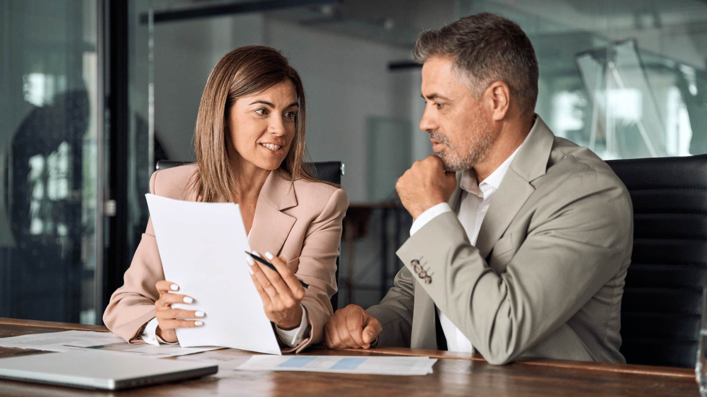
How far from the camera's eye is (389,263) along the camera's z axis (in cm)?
867

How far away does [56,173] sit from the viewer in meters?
3.27

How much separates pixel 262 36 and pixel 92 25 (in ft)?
15.2

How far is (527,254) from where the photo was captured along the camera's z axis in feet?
3.85

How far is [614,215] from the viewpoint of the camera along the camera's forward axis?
1.22 metres

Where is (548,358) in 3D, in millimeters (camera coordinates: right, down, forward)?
(336, 276, 1172)

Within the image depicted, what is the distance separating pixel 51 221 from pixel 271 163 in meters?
2.04

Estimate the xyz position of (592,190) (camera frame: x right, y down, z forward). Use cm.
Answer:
(43, -1, 122)

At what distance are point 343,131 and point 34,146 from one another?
6202 millimetres

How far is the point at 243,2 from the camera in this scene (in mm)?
5738

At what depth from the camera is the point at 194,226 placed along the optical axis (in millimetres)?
1103

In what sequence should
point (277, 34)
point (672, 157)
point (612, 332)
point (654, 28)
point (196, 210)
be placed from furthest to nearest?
point (277, 34) > point (654, 28) > point (672, 157) > point (612, 332) > point (196, 210)

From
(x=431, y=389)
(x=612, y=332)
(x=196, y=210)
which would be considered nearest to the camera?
(x=431, y=389)

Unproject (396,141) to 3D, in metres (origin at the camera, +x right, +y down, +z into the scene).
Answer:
(0.63, -0.83, 9.95)

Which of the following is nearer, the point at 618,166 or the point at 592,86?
the point at 618,166

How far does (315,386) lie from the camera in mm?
925

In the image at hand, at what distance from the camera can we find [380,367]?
1.05m

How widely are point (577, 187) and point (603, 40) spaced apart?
291cm

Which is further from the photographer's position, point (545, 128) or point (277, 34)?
point (277, 34)

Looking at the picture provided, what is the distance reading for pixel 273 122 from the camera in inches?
65.0

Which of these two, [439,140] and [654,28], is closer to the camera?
[439,140]

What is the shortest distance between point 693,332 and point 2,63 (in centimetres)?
300

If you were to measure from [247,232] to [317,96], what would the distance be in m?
7.19
